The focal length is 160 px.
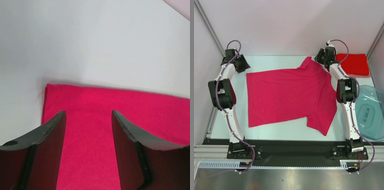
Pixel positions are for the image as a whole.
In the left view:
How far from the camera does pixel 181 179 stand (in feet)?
0.146

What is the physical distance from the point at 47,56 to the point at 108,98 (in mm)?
111

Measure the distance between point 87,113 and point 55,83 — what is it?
68 mm

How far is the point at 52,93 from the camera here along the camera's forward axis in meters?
0.208

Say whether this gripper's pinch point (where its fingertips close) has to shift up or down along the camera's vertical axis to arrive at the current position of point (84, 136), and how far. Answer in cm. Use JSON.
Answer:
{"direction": "down", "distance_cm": 4.6}

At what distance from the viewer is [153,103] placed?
0.294 m

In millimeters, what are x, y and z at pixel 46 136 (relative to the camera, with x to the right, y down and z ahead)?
(-27, 23, 85)

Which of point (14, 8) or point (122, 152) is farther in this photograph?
point (14, 8)

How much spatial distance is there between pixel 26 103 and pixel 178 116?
0.298 metres

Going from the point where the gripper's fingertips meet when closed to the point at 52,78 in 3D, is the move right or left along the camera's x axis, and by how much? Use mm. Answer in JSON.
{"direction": "left", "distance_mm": 51}

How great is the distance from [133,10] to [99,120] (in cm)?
18.3

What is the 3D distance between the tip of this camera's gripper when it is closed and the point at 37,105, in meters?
0.088

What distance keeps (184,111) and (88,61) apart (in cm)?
24.6

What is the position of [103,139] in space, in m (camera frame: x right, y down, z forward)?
(0.013, 0.073, 0.255)

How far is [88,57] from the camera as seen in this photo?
225mm

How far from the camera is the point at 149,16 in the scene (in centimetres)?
26.3

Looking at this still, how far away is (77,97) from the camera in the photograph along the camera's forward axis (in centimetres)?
22.5

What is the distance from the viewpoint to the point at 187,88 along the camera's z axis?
0.332 m

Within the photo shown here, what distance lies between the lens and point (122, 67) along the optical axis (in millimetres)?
254

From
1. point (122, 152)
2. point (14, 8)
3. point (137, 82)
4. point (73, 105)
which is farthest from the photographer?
point (137, 82)

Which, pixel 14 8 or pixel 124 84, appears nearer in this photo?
pixel 14 8

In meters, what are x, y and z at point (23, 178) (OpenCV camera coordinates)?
(-0.029, 0.034, 0.061)

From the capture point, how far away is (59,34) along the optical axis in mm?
203

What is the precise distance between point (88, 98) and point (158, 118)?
0.158m

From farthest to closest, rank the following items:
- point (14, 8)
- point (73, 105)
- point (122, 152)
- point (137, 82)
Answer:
1. point (137, 82)
2. point (73, 105)
3. point (14, 8)
4. point (122, 152)

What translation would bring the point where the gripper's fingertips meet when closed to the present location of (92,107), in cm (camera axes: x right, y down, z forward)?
(0.3, 0.1, 9.0)

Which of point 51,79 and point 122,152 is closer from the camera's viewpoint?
point 122,152
